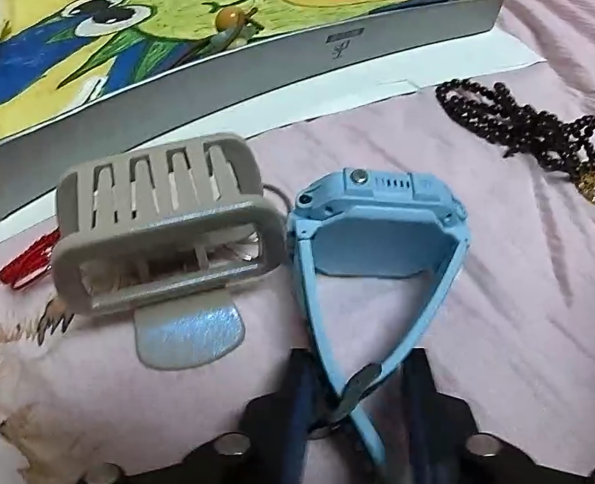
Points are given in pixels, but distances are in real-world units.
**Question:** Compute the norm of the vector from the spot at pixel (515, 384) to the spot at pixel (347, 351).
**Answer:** About 54 mm

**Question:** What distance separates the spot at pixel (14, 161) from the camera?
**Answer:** About 138 mm

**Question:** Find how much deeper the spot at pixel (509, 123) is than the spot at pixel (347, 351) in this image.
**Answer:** About 72 mm

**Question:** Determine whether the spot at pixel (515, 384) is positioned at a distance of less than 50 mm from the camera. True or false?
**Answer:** False

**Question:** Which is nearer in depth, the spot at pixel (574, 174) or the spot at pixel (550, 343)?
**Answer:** The spot at pixel (550, 343)

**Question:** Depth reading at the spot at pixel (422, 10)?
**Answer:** About 213 mm

